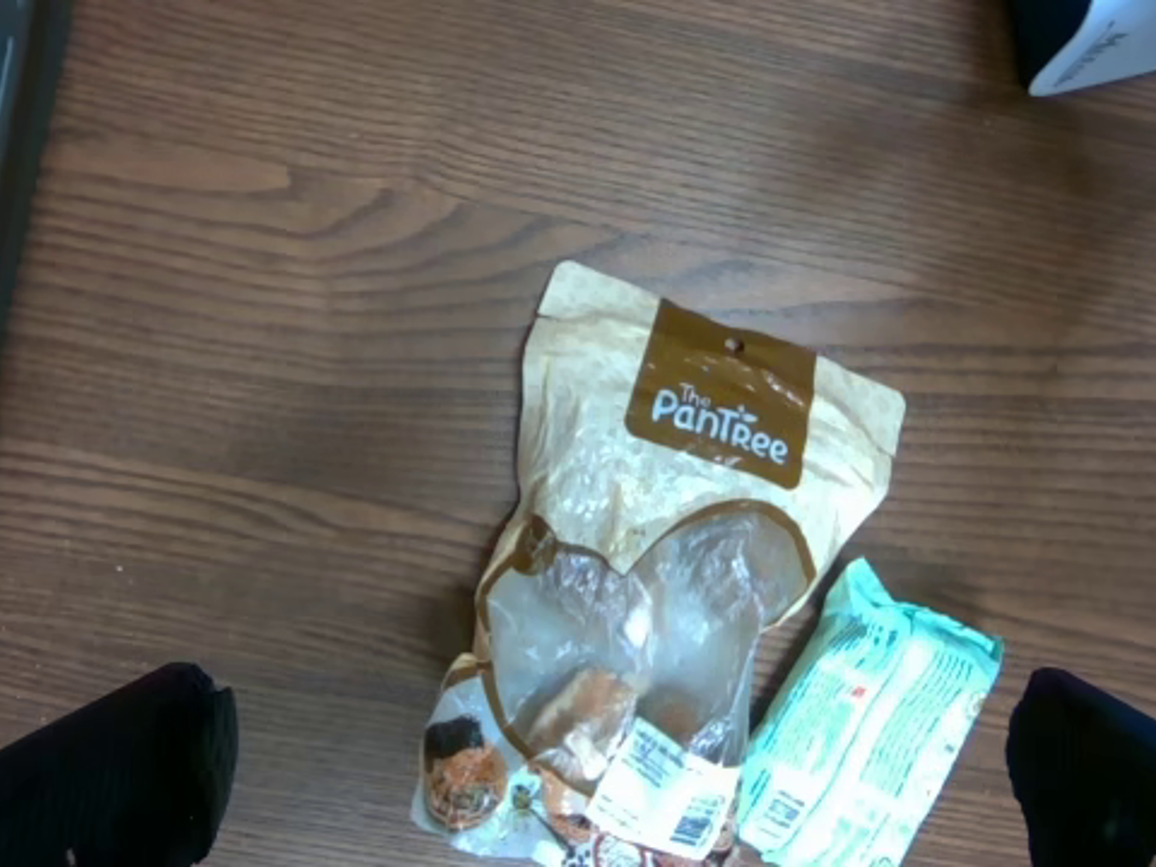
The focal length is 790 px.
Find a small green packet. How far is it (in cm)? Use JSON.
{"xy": [875, 709], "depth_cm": 30.4}
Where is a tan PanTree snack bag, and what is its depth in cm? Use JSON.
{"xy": [709, 441], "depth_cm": 28.6}
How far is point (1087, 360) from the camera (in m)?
0.334
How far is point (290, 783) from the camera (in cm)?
30.8
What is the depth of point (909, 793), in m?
0.305
